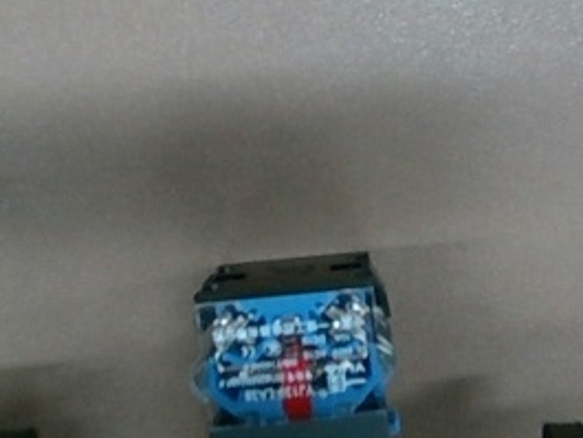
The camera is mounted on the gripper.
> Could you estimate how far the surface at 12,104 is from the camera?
18.2 cm
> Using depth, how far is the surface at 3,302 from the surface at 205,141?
5.7 cm
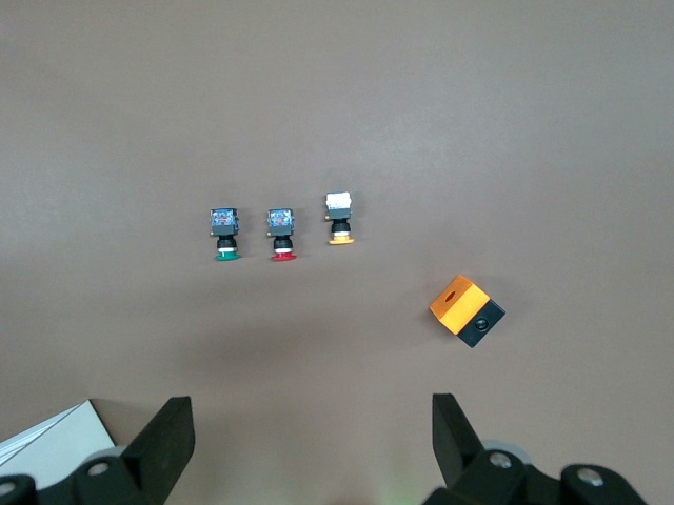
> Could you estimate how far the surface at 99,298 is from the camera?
66.7 cm
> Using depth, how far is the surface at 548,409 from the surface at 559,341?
12.1 cm
